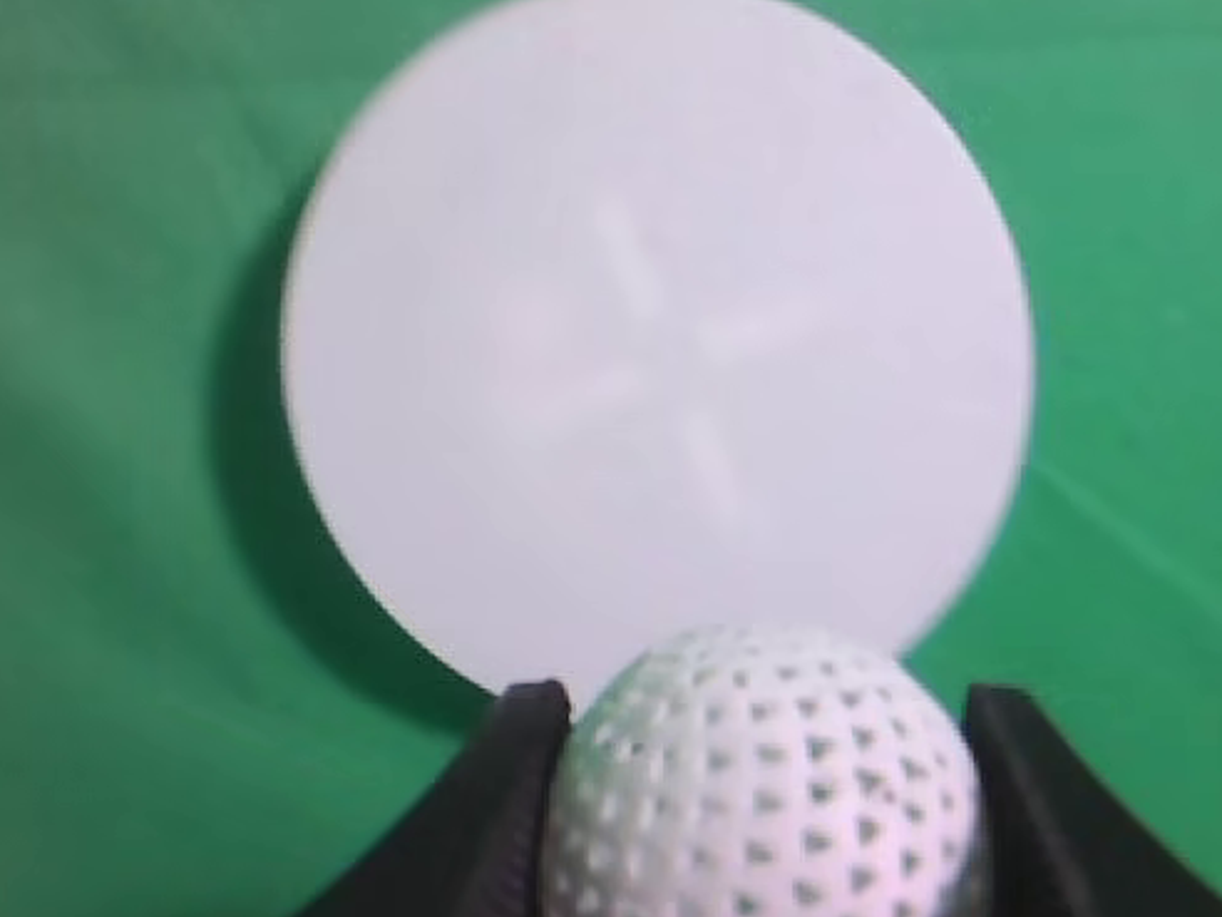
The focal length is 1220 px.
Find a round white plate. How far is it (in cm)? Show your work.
Position in the image: (661, 349)
Endpoints: (285, 396), (1016, 265)
Size in the image = √((1016 − 285)² + (396 − 265)²) = 743 px
True size ≈ 12.0 cm
Depth = focal length × true size ÷ size in the image = 1220 × 12.0 ÷ 743 = 19.7 cm
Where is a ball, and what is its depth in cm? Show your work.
Position in the image: (766, 853)
Endpoints: (542, 863), (987, 863)
Size in the image = 987 − 542 = 445 px
True size ≈ 3.5 cm
Depth = focal length × true size ÷ size in the image = 1220 × 3.5 ÷ 445 = 9.6 cm
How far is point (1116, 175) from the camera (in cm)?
20.2
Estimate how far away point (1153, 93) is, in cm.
20.2
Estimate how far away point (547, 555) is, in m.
0.199
